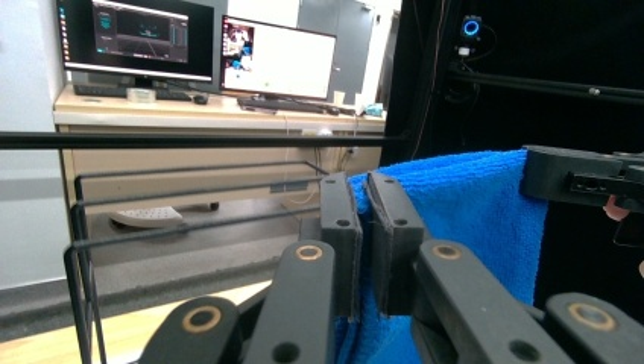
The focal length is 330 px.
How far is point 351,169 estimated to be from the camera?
1.778 m

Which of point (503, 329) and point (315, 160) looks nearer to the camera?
point (503, 329)

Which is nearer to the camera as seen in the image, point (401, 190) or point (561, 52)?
point (401, 190)

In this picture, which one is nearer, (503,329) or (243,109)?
(503,329)

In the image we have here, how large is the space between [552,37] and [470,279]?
1474 mm

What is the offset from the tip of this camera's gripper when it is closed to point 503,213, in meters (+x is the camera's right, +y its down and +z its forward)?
(0.084, 0.008, 0.056)

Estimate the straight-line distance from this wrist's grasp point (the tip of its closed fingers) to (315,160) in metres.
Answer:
1.564

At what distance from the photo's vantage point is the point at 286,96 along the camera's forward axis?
6.044 ft

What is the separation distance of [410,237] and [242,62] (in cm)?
176.9

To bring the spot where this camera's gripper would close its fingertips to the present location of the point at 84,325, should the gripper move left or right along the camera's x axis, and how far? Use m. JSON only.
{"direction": "left", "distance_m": 0.136}

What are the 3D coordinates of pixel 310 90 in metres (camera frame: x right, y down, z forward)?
(-0.068, -0.529, 1.894)

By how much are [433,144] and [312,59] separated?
0.817m

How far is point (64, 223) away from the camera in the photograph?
1184 millimetres

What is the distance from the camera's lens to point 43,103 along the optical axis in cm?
103.2

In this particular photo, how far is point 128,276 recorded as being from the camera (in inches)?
56.05

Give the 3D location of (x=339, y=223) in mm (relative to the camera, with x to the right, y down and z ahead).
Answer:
(4, 10, 81)

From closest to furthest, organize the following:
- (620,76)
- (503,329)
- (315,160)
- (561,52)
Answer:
(503,329)
(620,76)
(561,52)
(315,160)

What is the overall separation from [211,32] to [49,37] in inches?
25.50

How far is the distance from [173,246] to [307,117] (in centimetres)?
94.6

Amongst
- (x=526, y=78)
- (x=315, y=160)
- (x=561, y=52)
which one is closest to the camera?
(x=561, y=52)

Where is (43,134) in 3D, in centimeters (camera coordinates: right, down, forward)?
(-71.7, -12.4, 83.9)

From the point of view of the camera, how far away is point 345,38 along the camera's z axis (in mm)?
4479

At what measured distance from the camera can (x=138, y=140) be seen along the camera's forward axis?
3.100ft

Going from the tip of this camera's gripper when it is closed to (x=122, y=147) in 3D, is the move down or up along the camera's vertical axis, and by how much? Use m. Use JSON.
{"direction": "up", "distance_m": 0.105}

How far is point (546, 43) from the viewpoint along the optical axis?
119.3cm

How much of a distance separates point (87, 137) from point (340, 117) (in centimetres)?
113.4

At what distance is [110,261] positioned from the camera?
4.902ft
